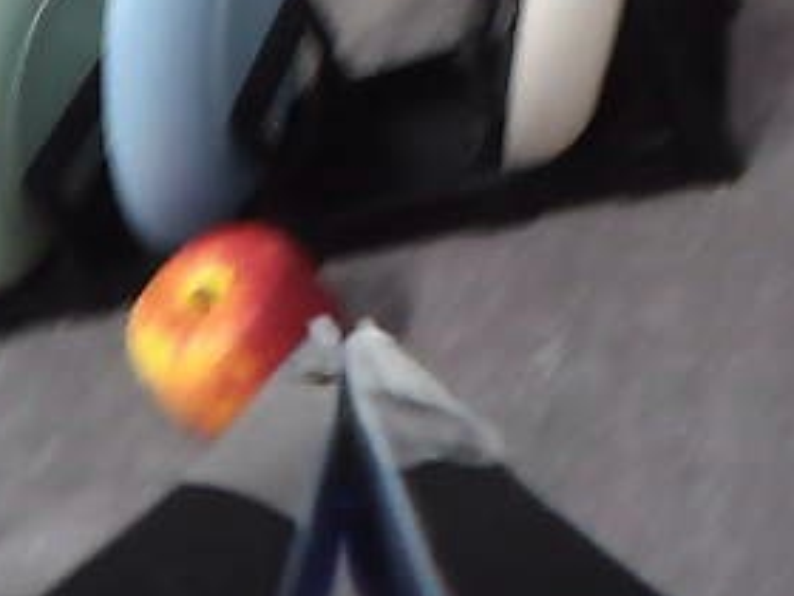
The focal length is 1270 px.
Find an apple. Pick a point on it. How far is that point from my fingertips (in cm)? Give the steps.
Where the fingertips would meet: at (344, 365), depth ≈ 13.4 cm
Apple: at (225, 307), depth ≈ 42.9 cm
Forward = object depth − fingertip depth = 42.9 − 13.4 = 29.5 cm
Right of the fingertips ≈ -4.0 cm
Down from the fingertips ≈ 3.8 cm
Total distance = √(forward² + right² + down²) = √(29.5² + (-4.0)² + 3.8²) = 30.0 cm
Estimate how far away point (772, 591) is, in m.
0.324
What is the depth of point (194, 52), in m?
0.455
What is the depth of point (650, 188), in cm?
46.2
